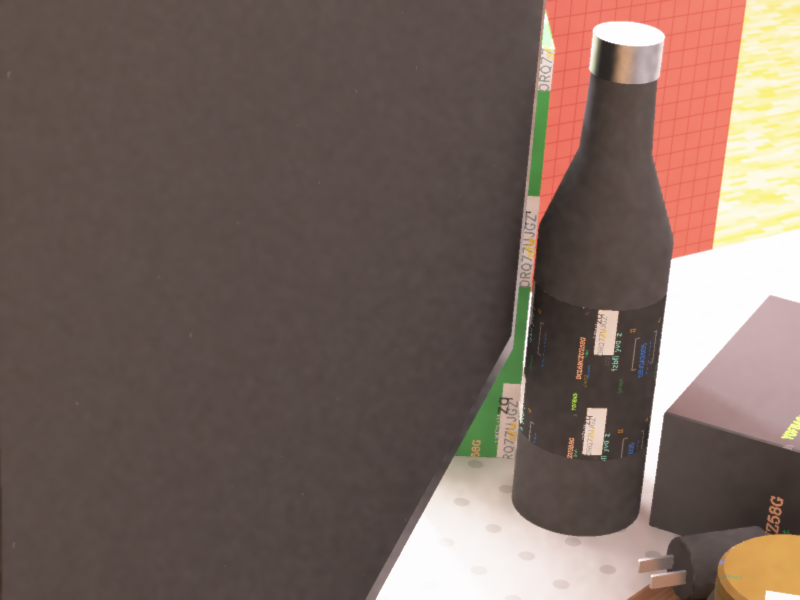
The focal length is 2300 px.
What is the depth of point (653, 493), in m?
1.049
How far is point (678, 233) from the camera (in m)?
1.698
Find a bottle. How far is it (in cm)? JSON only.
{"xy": [598, 305], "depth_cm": 99.5}
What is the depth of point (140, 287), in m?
0.538
